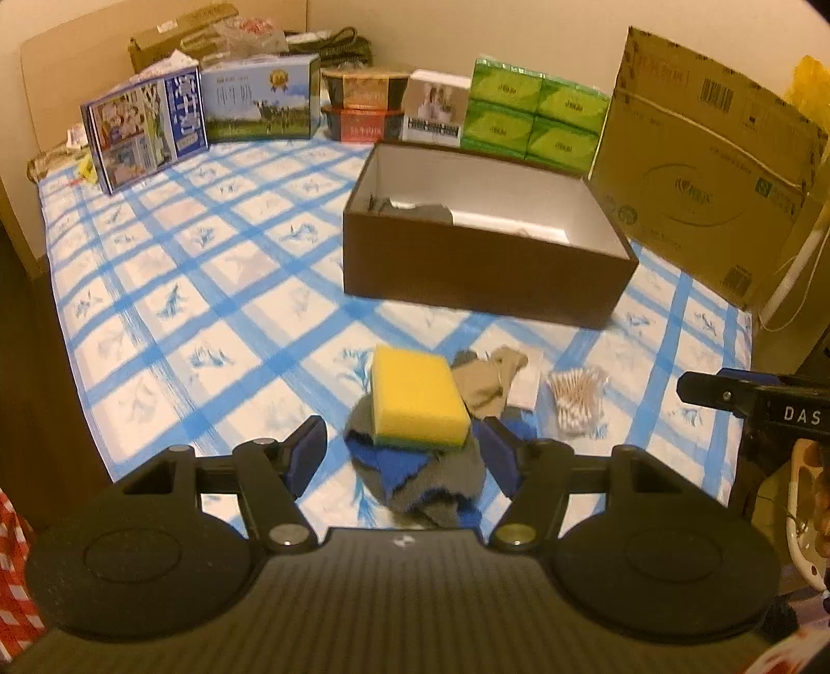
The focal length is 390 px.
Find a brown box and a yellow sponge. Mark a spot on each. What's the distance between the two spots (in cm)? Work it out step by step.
Brown box: pixel (471, 263), depth ≈ 41.3 cm
Yellow sponge: pixel (419, 410), depth ≈ 28.1 cm
Difference in the image plane ≈ 14.6 cm
Depth difference = 41.3 − 28.1 = 13.2 cm
Total distance = √(difference in the image plane² + depth difference²) = √(14.6² + 13.2²) = 19.7 cm
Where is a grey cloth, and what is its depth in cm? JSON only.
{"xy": [451, 476], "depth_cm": 26.4}
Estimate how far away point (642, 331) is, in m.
0.472
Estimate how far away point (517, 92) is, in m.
0.600
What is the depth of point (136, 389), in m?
0.343
